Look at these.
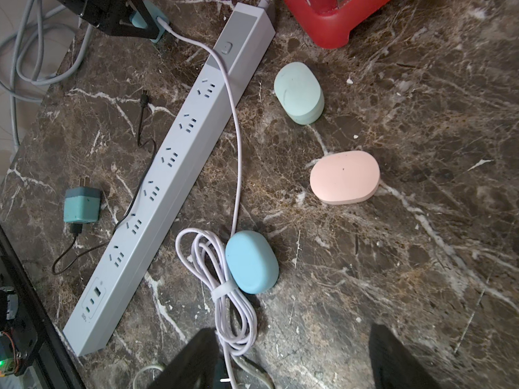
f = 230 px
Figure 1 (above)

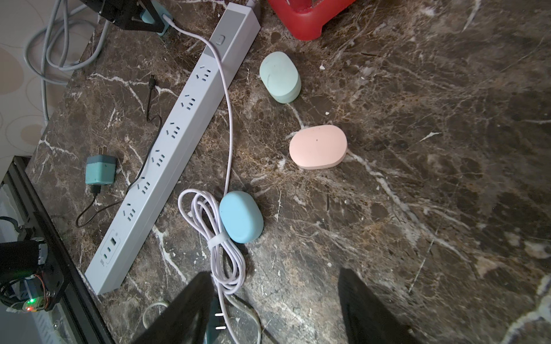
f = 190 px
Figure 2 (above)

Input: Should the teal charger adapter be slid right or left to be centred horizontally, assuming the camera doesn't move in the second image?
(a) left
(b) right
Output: (b) right
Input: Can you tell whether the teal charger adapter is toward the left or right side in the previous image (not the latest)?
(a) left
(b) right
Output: (a) left
